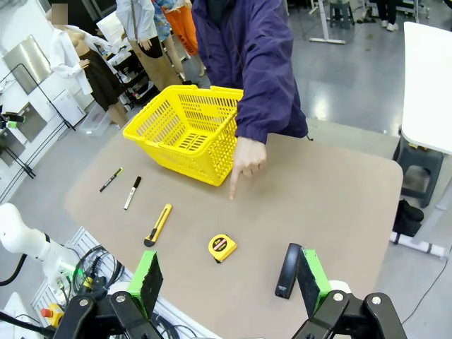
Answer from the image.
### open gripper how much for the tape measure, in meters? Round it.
0.06 metres

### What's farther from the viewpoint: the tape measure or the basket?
the basket

